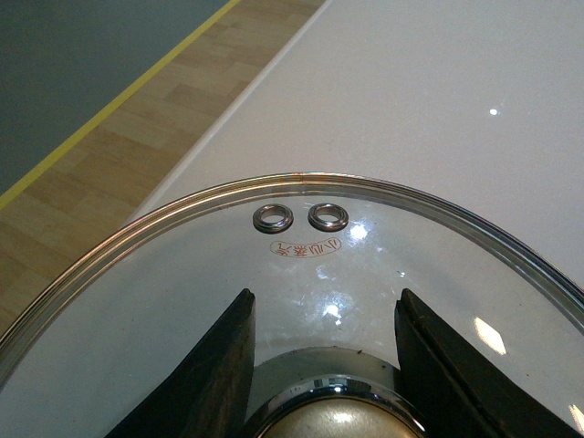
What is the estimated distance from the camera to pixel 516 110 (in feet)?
0.995

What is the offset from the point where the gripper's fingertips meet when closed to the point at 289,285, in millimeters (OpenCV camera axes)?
(-10, 5, 60)

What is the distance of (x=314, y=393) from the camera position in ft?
0.246

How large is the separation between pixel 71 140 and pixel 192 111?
1.543 feet

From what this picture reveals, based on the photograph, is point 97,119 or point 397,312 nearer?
point 397,312

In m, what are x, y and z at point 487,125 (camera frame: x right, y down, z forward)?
(0.159, -0.081, 0.294)

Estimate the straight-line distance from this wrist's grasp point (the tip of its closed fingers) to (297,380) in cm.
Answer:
2.7

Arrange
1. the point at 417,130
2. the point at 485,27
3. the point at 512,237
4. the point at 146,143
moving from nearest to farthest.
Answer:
the point at 512,237 → the point at 417,130 → the point at 485,27 → the point at 146,143

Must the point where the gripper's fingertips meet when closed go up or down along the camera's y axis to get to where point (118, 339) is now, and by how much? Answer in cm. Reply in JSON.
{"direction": "down", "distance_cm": 2.6}

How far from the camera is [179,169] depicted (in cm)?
28.0

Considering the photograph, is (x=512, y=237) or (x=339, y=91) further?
(x=339, y=91)

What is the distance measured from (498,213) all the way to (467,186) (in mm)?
28

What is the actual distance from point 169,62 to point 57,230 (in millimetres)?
964

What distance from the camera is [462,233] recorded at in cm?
15.9

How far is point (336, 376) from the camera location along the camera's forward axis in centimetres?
7.8

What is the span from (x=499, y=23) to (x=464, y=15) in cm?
3.7

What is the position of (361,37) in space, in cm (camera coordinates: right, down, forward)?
(7.3, -19.5, 37.7)

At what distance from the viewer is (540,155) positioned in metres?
0.272

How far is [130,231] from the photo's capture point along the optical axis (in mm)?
154

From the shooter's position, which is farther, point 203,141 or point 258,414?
point 203,141

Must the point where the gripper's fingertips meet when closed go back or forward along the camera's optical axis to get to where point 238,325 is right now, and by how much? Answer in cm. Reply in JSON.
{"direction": "back", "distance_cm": 1.9}

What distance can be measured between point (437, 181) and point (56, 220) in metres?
1.260

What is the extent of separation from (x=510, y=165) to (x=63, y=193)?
53.42 inches

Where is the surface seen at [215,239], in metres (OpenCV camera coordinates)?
(-0.034, 0.007, 0.165)

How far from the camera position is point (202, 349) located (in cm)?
7.5

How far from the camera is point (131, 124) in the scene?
1.434 meters

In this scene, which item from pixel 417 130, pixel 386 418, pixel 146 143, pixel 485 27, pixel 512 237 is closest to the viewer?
pixel 386 418
